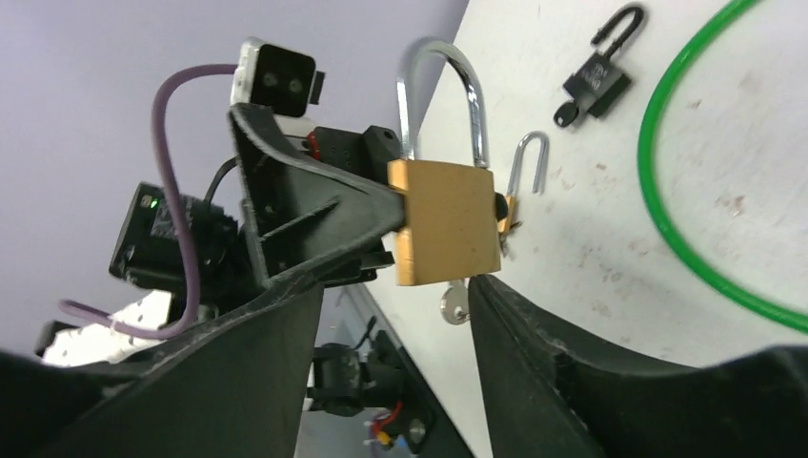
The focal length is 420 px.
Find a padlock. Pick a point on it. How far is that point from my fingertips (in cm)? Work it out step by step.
Where the fingertips would meet: at (392, 279), depth ≈ 14.9 cm
Padlock: at (598, 83), depth ≈ 40.6 cm
Ahead = object depth − fingertip depth = 40.6 − 14.9 = 25.7 cm
Right of the fingertips ≈ 19.9 cm
Down from the fingertips ≈ -16.1 cm
Straight-line distance = √(ahead² + right² + down²) = √(25.7² + 19.9² + (-16.1)²) = 36.3 cm
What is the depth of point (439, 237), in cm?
17.2
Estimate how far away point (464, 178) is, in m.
0.186
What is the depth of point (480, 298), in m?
0.131
